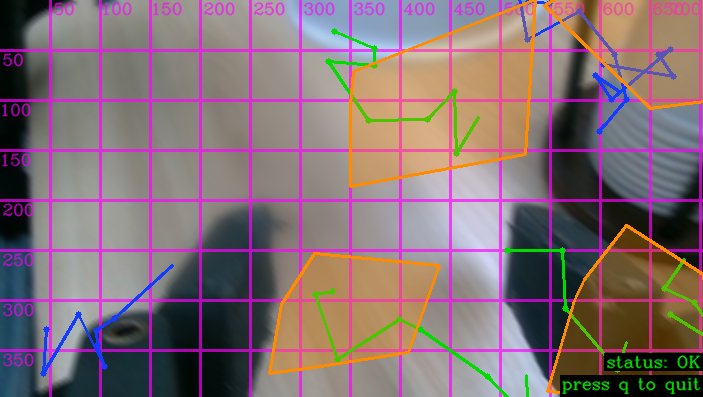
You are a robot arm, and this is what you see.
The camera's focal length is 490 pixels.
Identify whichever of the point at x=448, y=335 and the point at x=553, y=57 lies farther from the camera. the point at x=553, y=57
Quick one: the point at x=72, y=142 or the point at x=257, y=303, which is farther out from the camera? the point at x=72, y=142
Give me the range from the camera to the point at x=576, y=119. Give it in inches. 9.1 inches
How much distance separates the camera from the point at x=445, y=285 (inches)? 8.0 inches
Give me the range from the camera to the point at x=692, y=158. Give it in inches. 6.5 inches
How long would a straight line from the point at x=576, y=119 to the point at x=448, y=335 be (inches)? 4.8 inches
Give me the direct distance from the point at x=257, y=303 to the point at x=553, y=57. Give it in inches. 9.9 inches
